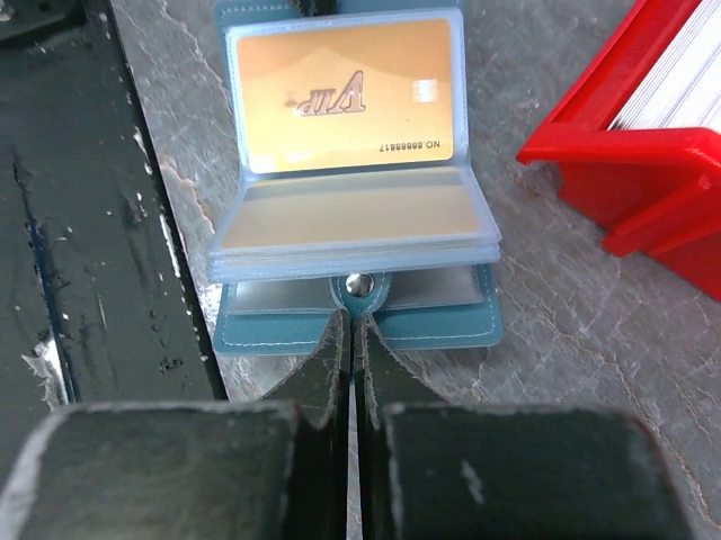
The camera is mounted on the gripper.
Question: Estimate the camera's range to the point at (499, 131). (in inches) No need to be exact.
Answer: 8

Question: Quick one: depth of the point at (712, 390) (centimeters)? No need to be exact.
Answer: 18

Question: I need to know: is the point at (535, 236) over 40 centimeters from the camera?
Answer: No.

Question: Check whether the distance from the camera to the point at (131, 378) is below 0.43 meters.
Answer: Yes.

